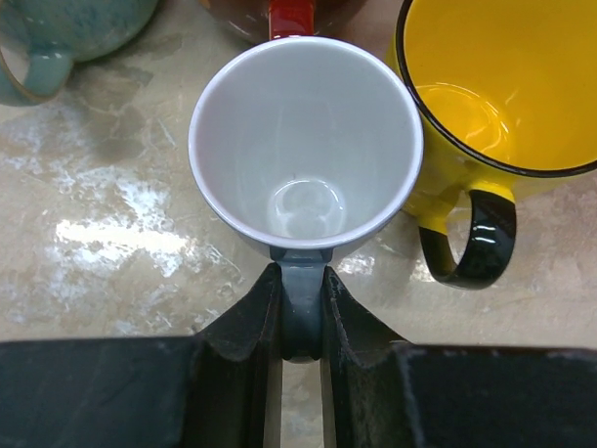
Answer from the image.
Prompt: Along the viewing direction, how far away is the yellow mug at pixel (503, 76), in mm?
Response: 175

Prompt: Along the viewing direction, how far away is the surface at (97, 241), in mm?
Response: 195

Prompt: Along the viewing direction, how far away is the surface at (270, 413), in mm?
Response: 82

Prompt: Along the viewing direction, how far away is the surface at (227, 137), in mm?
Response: 128

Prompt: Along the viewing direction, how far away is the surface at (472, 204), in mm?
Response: 124

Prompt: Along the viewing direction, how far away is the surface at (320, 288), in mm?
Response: 122

